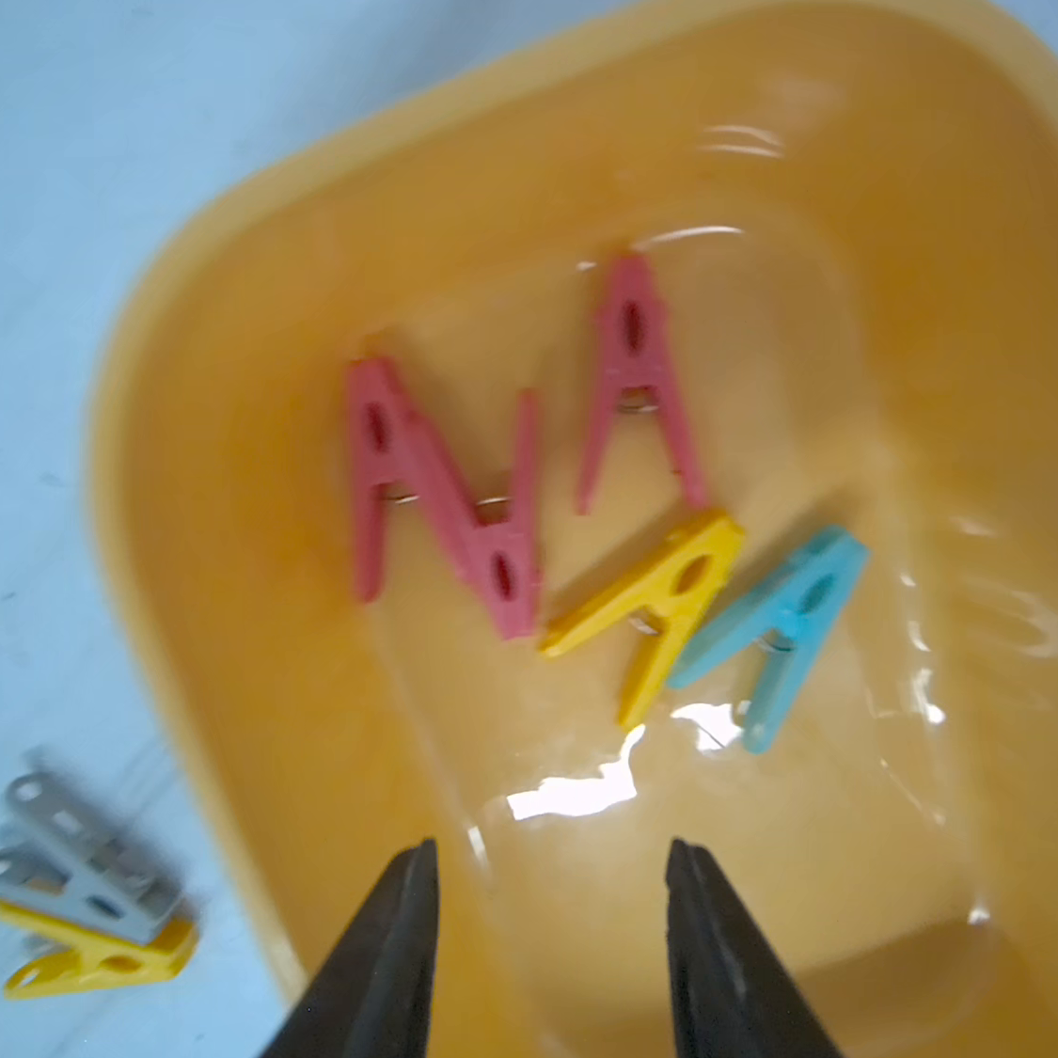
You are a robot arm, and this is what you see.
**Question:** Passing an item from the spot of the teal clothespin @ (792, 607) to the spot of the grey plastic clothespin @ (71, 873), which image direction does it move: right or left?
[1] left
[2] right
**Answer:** 1

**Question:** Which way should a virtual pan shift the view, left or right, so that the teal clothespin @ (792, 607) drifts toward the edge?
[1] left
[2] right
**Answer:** 1

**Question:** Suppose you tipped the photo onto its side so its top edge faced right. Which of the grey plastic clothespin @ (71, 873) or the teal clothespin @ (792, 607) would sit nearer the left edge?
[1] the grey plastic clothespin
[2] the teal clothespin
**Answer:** 1

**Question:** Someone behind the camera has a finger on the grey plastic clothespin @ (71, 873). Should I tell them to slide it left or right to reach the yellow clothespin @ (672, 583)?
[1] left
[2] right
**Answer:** 2

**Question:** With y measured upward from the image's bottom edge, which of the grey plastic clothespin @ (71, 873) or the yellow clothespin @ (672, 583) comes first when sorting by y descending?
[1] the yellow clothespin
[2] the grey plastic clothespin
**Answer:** 1

